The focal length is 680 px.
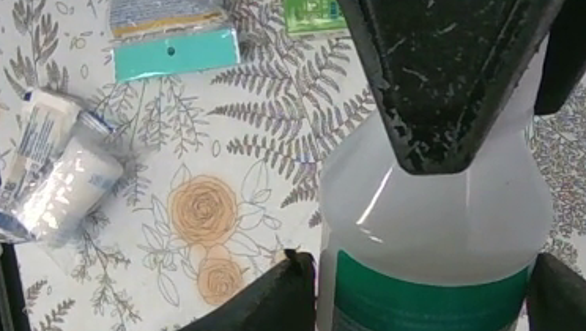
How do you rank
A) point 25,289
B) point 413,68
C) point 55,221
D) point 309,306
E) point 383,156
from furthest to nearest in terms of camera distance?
point 25,289 → point 55,221 → point 309,306 → point 383,156 → point 413,68

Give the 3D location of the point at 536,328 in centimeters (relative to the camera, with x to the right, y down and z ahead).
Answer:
(4.7, 3.2, 12.5)

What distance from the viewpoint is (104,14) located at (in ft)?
1.383

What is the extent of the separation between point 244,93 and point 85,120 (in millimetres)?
88

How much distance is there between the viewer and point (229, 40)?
1.273ft

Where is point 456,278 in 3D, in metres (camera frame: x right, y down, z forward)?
(0.028, 0.020, 0.115)

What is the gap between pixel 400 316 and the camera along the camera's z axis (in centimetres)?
12.1

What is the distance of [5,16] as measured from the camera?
17.12 inches

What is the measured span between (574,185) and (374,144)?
0.268 meters

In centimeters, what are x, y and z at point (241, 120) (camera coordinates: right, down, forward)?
(-2.7, -2.5, 39.8)

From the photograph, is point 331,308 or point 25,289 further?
point 25,289

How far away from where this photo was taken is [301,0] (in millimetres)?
375

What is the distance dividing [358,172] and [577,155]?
0.887 feet

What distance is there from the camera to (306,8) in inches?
14.71

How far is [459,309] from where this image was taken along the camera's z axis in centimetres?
11.8

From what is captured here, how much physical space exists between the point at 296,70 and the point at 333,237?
0.895 feet

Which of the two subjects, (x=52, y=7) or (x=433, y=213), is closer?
(x=433, y=213)

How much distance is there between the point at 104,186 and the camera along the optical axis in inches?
15.53

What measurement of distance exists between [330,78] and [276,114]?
1.43 inches

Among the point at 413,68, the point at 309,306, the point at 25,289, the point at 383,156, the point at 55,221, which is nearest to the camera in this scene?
the point at 413,68

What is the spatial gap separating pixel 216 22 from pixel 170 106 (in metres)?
0.056

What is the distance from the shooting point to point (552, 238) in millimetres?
352

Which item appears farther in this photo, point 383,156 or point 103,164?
point 103,164
